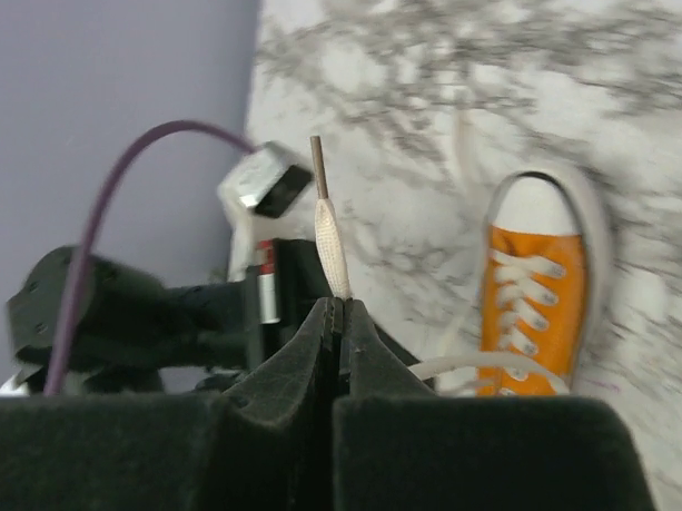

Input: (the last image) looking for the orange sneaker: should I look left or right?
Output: right
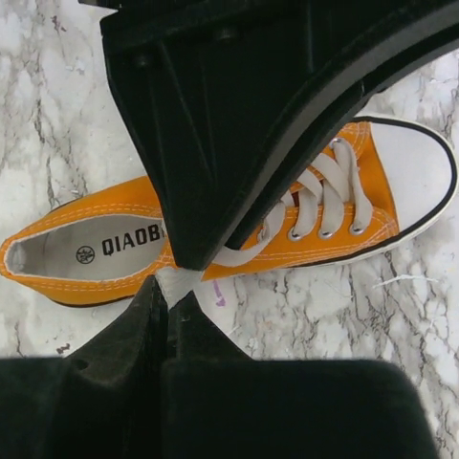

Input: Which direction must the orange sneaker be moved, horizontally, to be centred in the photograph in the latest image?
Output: left
